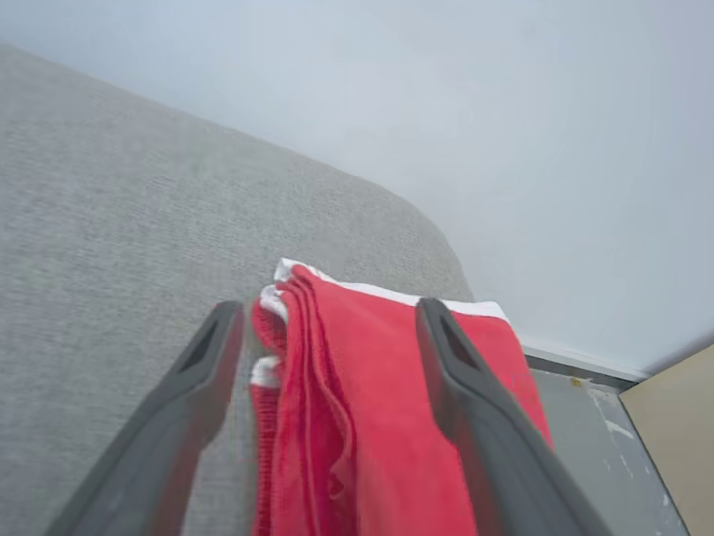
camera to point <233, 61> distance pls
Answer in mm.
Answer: roughly 398 mm
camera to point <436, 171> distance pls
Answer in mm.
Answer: roughly 501 mm
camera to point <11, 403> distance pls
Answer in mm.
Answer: roughly 127 mm
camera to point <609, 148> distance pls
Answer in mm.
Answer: roughly 507 mm
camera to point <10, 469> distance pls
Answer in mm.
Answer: roughly 116 mm
